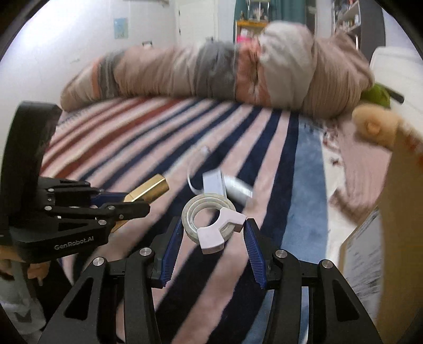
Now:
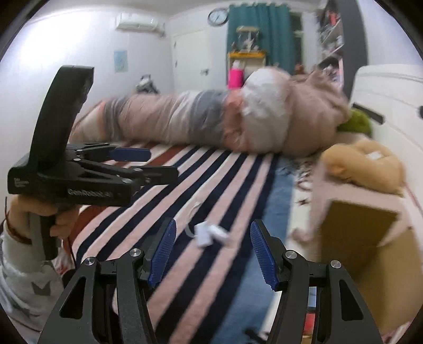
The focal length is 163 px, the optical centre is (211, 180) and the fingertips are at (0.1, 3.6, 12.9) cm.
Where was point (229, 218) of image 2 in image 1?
[249, 170]
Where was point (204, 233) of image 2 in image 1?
[216, 186]
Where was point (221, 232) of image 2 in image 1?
[241, 187]
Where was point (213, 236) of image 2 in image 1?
[231, 192]
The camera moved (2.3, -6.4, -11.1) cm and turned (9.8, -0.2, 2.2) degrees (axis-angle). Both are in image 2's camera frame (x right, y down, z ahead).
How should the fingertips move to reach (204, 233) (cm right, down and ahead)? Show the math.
Same point in image 1: (216, 186)
Lens distortion: too large to triangulate
Estimated depth ≈ 32.2 cm
Right of the camera ≈ -1.4 cm
Down from the camera ≈ 10.9 cm
From the fingertips = (right, down, depth) − fingertips = (-1.4, 10.9, 32.2) − (0.1, 3.6, 12.9) = (-1.5, 7.3, 19.3) cm
Between the fingers? no
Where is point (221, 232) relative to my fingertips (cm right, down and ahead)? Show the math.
Same point in image 1: (241, 187)
Lens distortion: small
Without the rotation = (241, 187) rotated by (-9.8, 0.2, -2.2) degrees = (243, 214)
Shift in x = 243 − 221 = 22 px
Pixels from centre = 243 − 211 = 32 px
Depth = (focal length × move right − pixels from centre × move ahead) / shift = (163 × 2.3 − 32 × (-11.1)) / 22 = (374.9 − (-355.2)) / 22 = 730.1 / 22 = 33.2 cm
Right of the camera ≈ 2.3 cm
Down from the camera ≈ 11.1 cm
From the fingertips = (right, down, depth) − fingertips = (2.3, 11.1, 33.2) − (0.1, 3.6, 12.9) = (2.2, 7.5, 20.3) cm
Between the fingers? no
